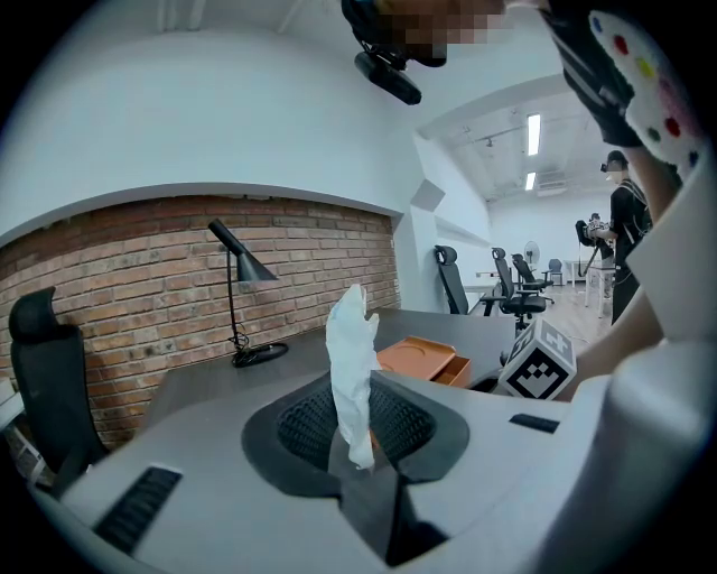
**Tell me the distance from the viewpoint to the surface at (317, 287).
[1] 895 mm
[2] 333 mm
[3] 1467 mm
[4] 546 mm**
1

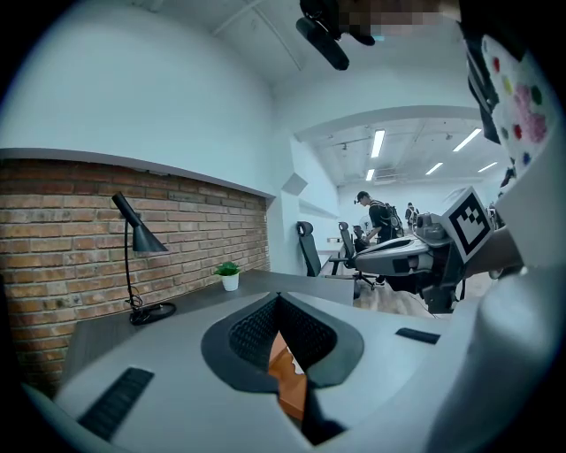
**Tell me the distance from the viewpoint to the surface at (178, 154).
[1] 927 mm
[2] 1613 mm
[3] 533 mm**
3

